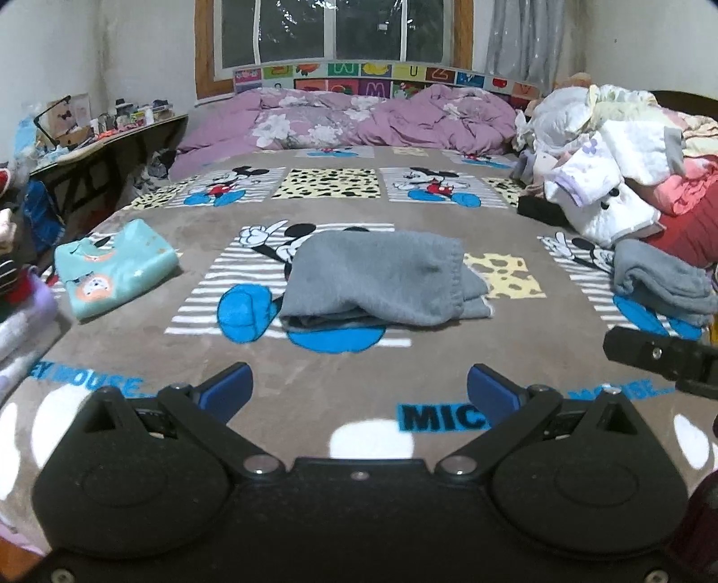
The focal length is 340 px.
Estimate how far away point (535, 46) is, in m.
1.281
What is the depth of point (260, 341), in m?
0.363
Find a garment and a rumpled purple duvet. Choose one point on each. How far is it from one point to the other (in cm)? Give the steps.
Garment: at (377, 278), depth ~ 38.9 cm
Rumpled purple duvet: at (350, 121), depth ~ 135.3 cm
Difference across the image ~ 72.9 cm
Depth difference = 135.3 - 38.9 = 96.4 cm
Distance = sqrt(difference across the image**2 + depth difference**2) = sqrt(72.9**2 + 96.4**2) = 120.9 cm
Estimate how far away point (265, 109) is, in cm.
138.5
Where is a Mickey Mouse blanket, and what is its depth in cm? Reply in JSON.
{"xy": [350, 381], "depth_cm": 32.3}
